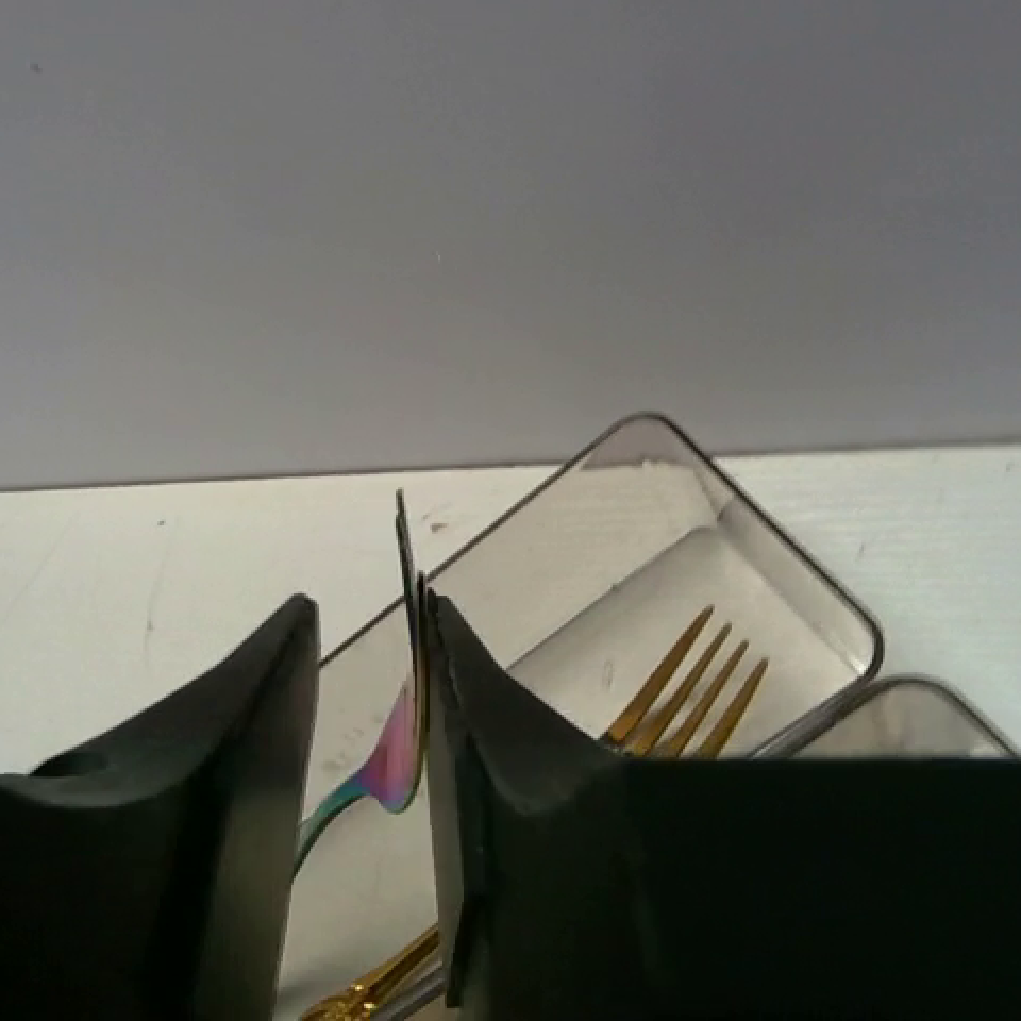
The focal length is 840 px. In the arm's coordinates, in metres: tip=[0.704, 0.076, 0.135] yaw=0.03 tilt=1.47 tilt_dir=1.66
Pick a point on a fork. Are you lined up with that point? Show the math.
Fork: pixel (383, 990)
Spot straight below the gripper: (574, 764)
Offset right in the image ≈ -0.060 m
Offset up in the image ≈ -0.052 m
Image right, in the arm's axes = (cos(yaw), sin(yaw)) = (cos(0.03), sin(0.03)) = (1.000, 0.030)
Image up, in the arm's axes = (-sin(yaw), cos(yaw)) = (-0.030, 1.000)
Move = offset right × image right + offset up × image up = -0.060 × (1.000, 0.030) + (-0.052) × (-0.030, 1.000) = (-0.058, -0.054) m
Target = tip + move = (0.704, 0.076) + (-0.058, -0.054) = (0.646, 0.022) m
Distance to move = √((-0.058)² + (-0.054)²) = 0.079 m
Lined up (within 0.02 m)? 0.079 ≥ 0.02, so no
